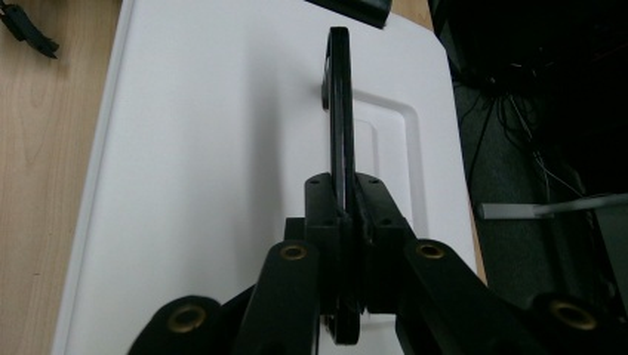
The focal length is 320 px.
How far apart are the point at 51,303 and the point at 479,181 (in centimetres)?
142.8

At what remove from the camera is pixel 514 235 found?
53.87 inches

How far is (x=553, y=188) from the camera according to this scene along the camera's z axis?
1.53 m

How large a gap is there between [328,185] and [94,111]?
0.27 m

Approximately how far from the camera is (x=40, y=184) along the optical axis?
0.25 metres

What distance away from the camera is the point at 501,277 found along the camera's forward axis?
1.28m

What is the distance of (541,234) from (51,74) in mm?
1753

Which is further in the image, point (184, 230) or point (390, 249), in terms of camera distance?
point (184, 230)

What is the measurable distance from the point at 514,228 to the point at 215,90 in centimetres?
152.8

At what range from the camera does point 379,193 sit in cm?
9.5

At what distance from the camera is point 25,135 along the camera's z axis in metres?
0.25

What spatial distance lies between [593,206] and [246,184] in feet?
4.93

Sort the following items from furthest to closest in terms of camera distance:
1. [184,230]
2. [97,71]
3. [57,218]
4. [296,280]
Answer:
[97,71], [57,218], [184,230], [296,280]

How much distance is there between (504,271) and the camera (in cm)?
129.5

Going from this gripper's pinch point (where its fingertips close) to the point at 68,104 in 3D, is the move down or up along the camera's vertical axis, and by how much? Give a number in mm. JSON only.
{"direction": "up", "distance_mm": 68}

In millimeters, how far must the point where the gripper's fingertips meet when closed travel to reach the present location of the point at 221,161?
98

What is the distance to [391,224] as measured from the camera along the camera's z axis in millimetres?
79

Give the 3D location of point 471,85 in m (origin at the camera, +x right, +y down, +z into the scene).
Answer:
(0.716, -0.417, 1.450)

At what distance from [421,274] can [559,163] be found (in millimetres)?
1920

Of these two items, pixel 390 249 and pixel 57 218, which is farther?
pixel 57 218

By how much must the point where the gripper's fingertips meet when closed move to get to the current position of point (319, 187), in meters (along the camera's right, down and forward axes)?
(-0.007, -0.003, -0.010)

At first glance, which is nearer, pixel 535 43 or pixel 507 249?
pixel 535 43

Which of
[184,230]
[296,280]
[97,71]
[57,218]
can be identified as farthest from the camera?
[97,71]

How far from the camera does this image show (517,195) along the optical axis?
1.43m

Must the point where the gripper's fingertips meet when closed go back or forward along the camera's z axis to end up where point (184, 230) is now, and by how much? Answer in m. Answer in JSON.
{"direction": "forward", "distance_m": 0.057}

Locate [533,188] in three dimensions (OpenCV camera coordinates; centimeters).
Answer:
(103.2, 5.4, 149.6)

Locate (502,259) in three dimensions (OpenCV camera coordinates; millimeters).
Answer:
(774, 338, 1308)
